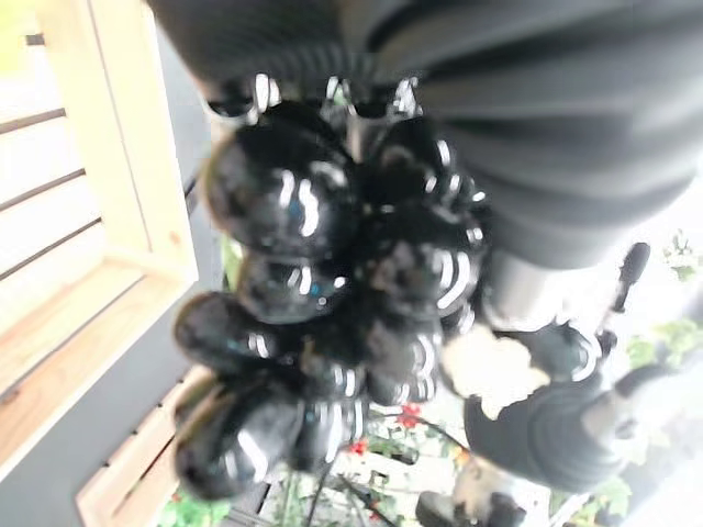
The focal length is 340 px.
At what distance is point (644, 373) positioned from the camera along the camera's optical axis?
202 millimetres

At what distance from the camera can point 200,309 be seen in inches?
3.85

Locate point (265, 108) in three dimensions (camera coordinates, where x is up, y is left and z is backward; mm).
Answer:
(48, 26, -94)

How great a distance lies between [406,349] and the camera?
0.303 feet

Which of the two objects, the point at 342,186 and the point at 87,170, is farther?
the point at 87,170

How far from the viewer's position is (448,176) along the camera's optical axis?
0.288ft

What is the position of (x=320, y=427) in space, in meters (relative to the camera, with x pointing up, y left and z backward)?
(-0.043, 0.012, -0.102)

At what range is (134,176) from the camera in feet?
1.222

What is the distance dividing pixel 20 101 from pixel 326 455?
421 mm

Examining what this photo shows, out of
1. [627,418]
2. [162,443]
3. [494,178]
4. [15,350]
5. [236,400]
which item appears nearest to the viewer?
[494,178]

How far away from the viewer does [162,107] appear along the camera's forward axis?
0.322 metres

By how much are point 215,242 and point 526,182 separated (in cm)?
65.1

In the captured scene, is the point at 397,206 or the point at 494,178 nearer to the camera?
the point at 494,178

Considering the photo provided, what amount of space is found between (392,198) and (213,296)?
5.9 cm

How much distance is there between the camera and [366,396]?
115 millimetres

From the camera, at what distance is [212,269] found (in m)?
0.649

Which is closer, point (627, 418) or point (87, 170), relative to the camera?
point (627, 418)

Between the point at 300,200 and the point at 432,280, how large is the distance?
0.035 metres

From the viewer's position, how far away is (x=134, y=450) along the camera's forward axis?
20.46 inches

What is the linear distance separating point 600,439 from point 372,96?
0.797 feet

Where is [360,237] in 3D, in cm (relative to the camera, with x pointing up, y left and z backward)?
(1.2, 0.0, -9.0)

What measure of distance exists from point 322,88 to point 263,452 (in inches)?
4.14

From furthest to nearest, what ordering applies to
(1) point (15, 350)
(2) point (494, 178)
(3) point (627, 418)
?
1. (1) point (15, 350)
2. (3) point (627, 418)
3. (2) point (494, 178)
